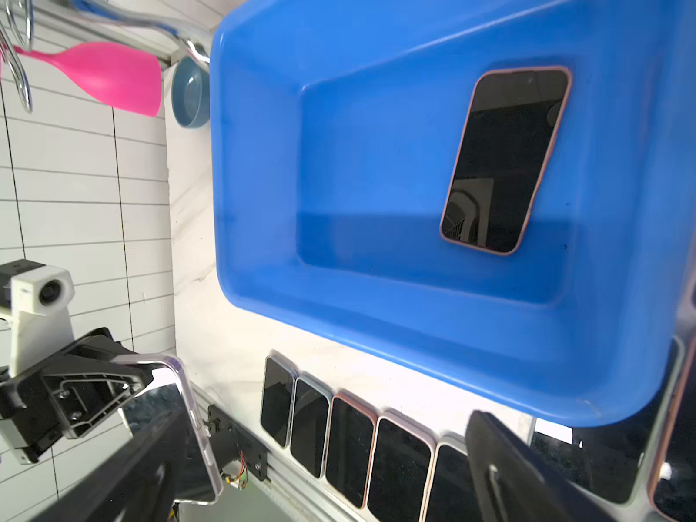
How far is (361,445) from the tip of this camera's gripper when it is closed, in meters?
0.371

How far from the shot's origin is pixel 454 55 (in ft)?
0.994

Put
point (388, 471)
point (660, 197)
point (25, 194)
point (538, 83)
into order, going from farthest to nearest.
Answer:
point (25, 194) → point (388, 471) → point (538, 83) → point (660, 197)

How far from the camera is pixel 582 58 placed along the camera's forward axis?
250mm

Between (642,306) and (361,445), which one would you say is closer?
(642,306)

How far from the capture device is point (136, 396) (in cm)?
21.7

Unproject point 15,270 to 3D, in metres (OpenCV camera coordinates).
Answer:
(-0.240, 0.006, 0.193)

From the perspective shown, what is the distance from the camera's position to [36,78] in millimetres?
518

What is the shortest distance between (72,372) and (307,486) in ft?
1.425

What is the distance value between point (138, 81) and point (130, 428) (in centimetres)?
42.4

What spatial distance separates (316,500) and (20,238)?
28.07 inches

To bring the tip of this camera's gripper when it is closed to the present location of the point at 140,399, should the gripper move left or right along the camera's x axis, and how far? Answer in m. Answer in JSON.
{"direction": "left", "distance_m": 0.157}

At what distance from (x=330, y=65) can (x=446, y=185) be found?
0.205 meters

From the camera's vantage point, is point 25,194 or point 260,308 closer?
point 260,308

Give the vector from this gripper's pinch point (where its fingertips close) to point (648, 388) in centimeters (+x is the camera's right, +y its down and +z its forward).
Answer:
(15.4, 0.8, 6.0)

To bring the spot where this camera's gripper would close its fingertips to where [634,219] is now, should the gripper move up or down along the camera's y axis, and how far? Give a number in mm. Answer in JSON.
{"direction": "up", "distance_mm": 71}

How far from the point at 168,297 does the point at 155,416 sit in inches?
24.98

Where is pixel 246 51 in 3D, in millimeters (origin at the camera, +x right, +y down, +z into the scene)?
(-118, -225, 330)

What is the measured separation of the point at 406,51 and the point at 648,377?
33.2 centimetres

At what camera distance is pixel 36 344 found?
0.643ft

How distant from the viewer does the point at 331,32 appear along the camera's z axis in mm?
318

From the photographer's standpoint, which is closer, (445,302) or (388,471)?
(445,302)

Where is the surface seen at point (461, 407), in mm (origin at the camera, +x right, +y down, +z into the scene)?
(125, 152, 335)

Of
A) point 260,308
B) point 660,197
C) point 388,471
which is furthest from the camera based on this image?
point 388,471

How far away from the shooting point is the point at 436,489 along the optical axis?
13.91 inches

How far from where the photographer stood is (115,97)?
1.285 feet

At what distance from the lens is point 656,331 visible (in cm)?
15.4
